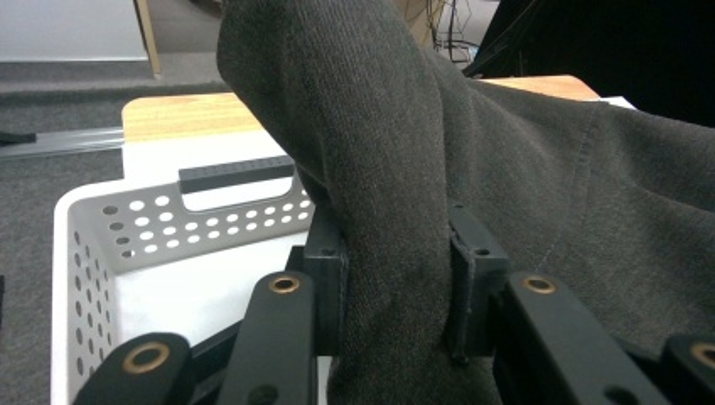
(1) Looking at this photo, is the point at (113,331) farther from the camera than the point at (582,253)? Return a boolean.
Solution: True
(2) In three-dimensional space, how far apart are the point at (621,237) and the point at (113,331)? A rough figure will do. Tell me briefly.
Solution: The real-world distance between the point at (621,237) and the point at (113,331) is approximately 299 mm.
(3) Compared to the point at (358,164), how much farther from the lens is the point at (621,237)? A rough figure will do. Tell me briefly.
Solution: The difference in camera distance, the point at (621,237) minus the point at (358,164), is 91 mm.
